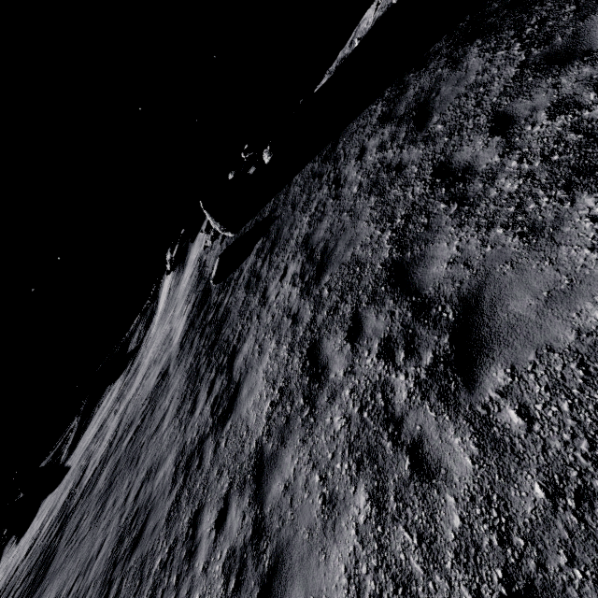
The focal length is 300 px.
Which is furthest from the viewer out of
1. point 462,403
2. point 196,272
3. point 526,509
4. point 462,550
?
point 196,272

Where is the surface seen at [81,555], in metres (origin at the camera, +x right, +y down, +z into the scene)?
(-7.68, 9.07, 10.57)

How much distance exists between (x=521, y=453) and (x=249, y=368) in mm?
6046

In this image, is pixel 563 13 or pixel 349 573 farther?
pixel 563 13

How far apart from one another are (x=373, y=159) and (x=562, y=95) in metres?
4.12

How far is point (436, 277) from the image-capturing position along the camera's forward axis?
4.34m

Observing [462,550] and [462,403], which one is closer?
[462,550]

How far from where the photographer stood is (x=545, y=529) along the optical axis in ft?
7.19

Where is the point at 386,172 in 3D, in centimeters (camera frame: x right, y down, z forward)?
(205, -297, 701)

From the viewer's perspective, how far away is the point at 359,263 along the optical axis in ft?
19.9

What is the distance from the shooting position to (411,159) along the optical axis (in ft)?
21.1

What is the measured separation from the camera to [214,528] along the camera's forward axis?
5.39 m

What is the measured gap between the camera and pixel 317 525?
147 inches

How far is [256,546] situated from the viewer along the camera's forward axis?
4367mm

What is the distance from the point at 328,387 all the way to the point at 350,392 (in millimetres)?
538

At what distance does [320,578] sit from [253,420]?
10.3ft

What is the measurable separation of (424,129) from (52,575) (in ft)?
66.8

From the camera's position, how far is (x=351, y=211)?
7.41m

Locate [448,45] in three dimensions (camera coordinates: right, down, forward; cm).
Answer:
(384, -654, 771)

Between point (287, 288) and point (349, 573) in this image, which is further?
point (287, 288)

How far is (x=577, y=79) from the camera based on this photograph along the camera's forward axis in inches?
163

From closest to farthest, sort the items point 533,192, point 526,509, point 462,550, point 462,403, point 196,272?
point 526,509
point 462,550
point 462,403
point 533,192
point 196,272

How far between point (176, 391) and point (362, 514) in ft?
33.4
